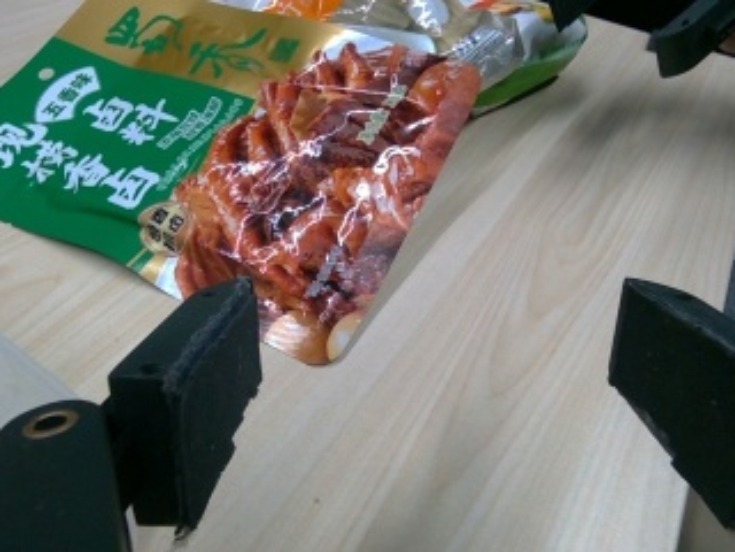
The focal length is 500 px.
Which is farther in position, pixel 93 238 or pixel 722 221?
pixel 722 221

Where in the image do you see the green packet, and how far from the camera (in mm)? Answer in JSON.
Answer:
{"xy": [253, 162], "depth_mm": 225}

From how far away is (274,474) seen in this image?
0.519 feet

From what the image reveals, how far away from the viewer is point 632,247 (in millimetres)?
234

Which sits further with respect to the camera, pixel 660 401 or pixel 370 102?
pixel 370 102

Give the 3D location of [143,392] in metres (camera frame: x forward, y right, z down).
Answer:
(0.066, -0.029, 0.015)

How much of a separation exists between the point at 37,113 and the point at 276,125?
0.422 feet

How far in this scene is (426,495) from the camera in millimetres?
155

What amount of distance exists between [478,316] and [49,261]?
0.589ft

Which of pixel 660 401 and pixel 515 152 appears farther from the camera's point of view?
pixel 515 152

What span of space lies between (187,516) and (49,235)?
0.194 metres

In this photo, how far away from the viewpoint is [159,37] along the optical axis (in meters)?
0.275

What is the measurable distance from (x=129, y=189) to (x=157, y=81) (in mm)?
72

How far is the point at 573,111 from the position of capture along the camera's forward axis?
316 millimetres

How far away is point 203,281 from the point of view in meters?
0.207

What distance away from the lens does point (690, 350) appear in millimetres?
77

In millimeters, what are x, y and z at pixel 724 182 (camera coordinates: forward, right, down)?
(273, 204, -53)

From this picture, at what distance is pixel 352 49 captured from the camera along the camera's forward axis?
250mm
